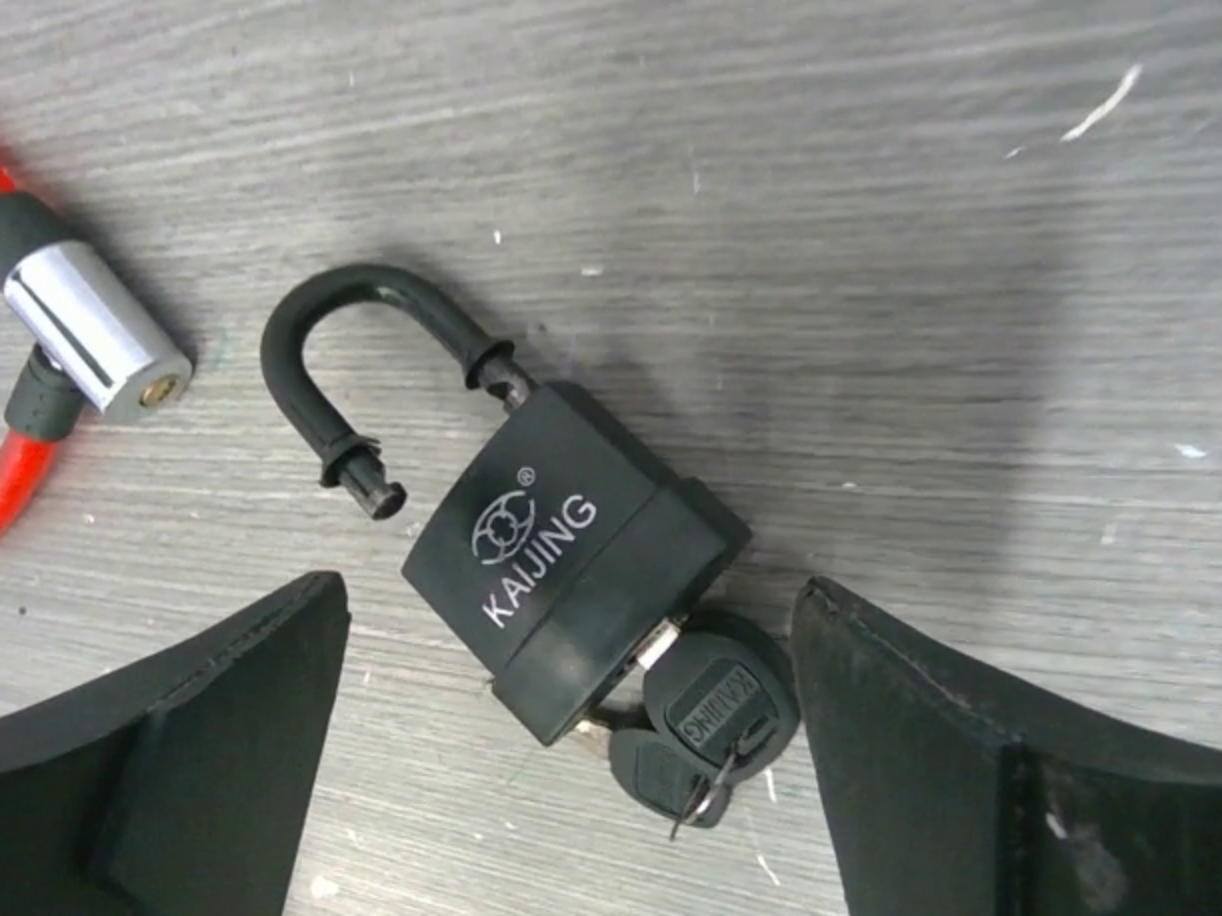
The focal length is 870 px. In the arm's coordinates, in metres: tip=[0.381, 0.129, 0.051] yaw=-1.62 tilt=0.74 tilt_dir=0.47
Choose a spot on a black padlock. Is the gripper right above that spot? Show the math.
Black padlock: at (575, 545)
Where the gripper would land: (582, 579)
Offset right in the image ≈ -0.001 m
Offset up in the image ≈ 0.006 m
Image right, in the arm's axes = (cos(yaw), sin(yaw)) = (cos(-1.62), sin(-1.62)) = (-0.049, -0.999)
Image up, in the arm's axes = (-sin(yaw), cos(yaw)) = (0.999, -0.049)
Move = offset right × image right + offset up × image up = -0.001 × (-0.049, -0.999) + 0.006 × (0.999, -0.049) = (0.006, 0.001) m
New position = tip + move = (0.381, 0.129) + (0.006, 0.001) = (0.387, 0.130) m
Distance to move = √(0.006² + 0.001²) = 0.006 m
Lined up (within 0.02 m)? 0.006 < 0.02, so yes
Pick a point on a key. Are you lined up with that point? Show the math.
Key: at (723, 705)
Where the gripper would land: (582, 579)
Offset right in the image ≈ 0.025 m
Offset up in the image ≈ -0.023 m
Image right, in the arm's axes = (cos(yaw), sin(yaw)) = (cos(-1.62), sin(-1.62)) = (-0.049, -0.999)
Image up, in the arm's axes = (-sin(yaw), cos(yaw)) = (0.999, -0.049)
Move = offset right × image right + offset up × image up = 0.025 × (-0.049, -0.999) + (-0.023) × (0.999, -0.049) = (-0.024, -0.024) m
New position = tip + move = (0.381, 0.129) + (-0.024, -0.024) = (0.357, 0.105) m
Distance to move = √((-0.024)² + (-0.024)²) = 0.034 m
Lined up (within 0.02 m)? 0.034 ≥ 0.02, so no
